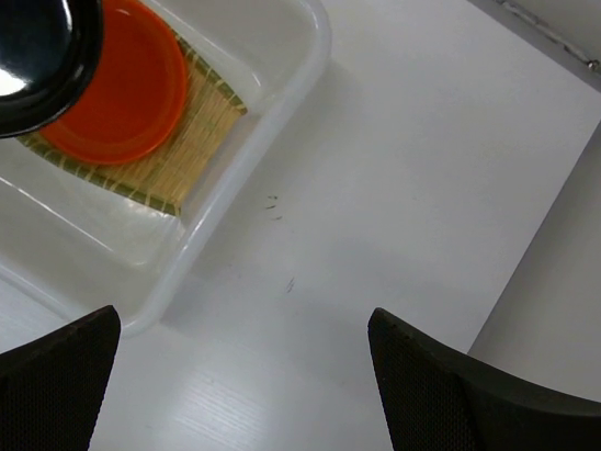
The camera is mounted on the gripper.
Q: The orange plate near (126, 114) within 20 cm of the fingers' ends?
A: no
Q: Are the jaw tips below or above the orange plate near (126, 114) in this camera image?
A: below
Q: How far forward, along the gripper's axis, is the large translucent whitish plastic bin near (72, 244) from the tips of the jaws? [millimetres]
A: 212 mm
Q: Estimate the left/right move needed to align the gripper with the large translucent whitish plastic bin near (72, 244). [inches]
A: left by 7.3 in
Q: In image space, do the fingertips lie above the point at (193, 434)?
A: yes
